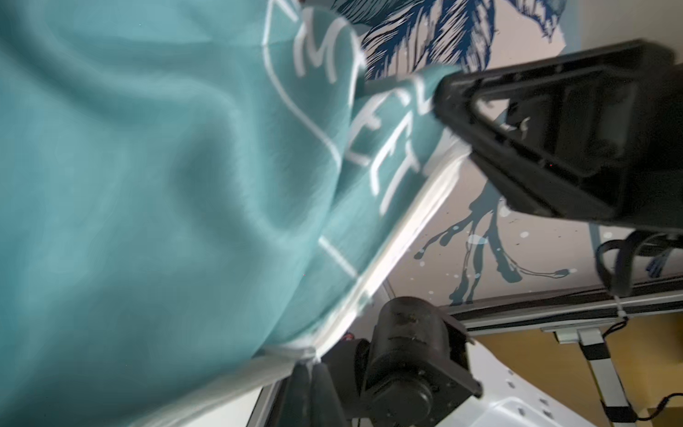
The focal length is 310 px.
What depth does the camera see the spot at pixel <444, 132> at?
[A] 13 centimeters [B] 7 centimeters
A
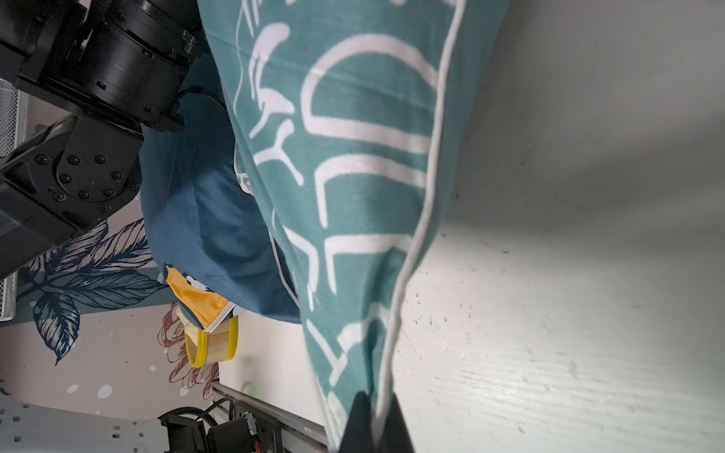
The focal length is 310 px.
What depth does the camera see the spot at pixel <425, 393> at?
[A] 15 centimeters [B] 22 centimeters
B
